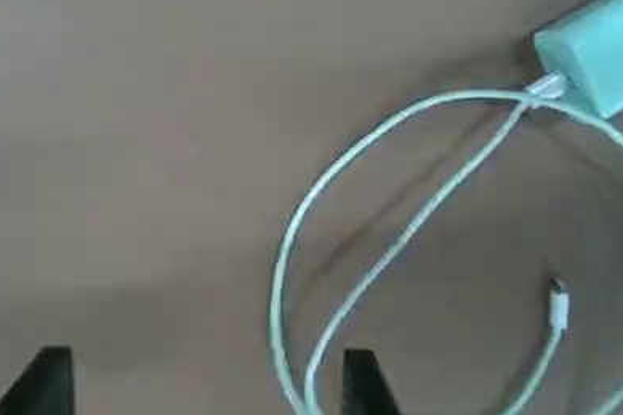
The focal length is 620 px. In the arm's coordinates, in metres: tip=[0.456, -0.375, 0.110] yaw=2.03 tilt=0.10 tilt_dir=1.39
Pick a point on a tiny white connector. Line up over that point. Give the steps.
Tiny white connector: pixel (558, 292)
Going straight down, the gripper lands at: (206, 235)
Gap right in the picture ≈ 0.160 m
Gap up in the picture ≈ -0.031 m
Picture right, in the arm's axes = (cos(yaw), sin(yaw)) = (cos(2.03), sin(2.03)) = (-0.443, 0.896)
Picture up, in the arm's axes = (-sin(yaw), cos(yaw)) = (-0.896, -0.443)
Move = gap right × picture right + gap up × picture up = 0.160 × (-0.443, 0.896) + (-0.031) × (-0.896, -0.443) = (-0.043, 0.157) m
Goal = tip + move = (0.456, -0.375) + (-0.043, 0.157) = (0.413, -0.218) m
Length of the move = √((-0.043)² + 0.157²) = 0.163 m
Lined up to begin with (within 0.02 m)? 0.163 ≥ 0.02, so no
